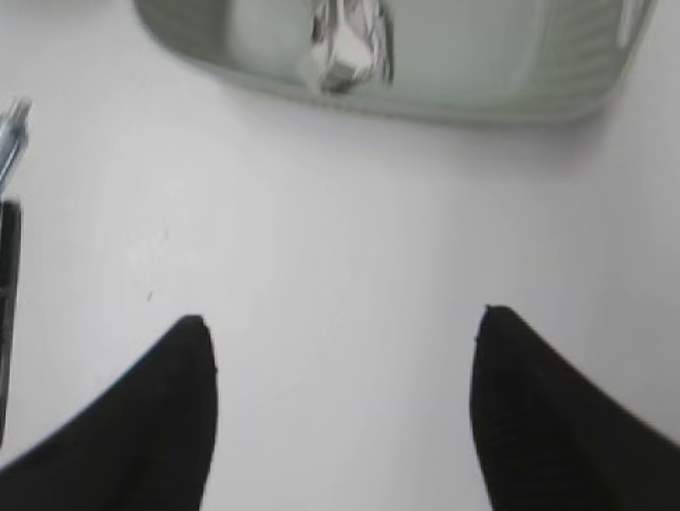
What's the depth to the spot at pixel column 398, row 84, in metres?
Approx. 0.349 m.
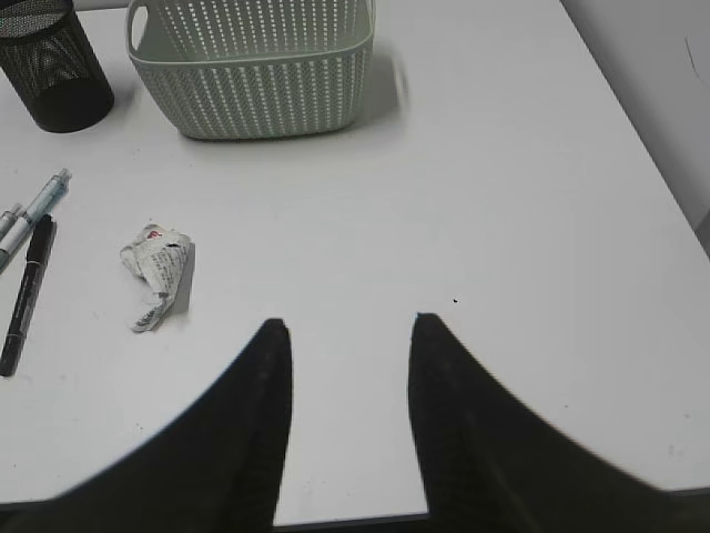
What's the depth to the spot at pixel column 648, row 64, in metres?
Approx. 0.506 m.
